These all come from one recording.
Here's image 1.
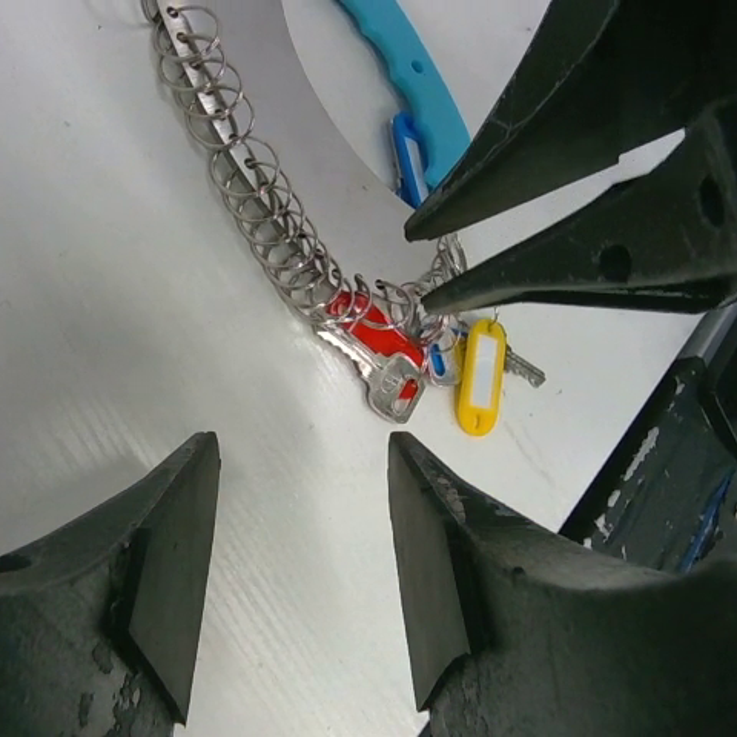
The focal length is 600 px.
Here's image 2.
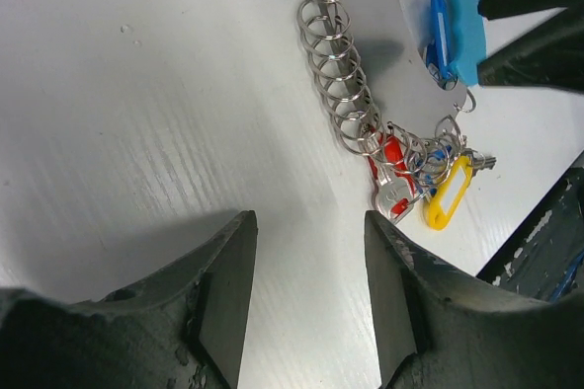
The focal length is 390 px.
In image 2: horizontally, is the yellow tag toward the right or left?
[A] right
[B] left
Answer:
[A] right
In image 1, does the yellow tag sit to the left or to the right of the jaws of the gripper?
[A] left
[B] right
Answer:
[B] right
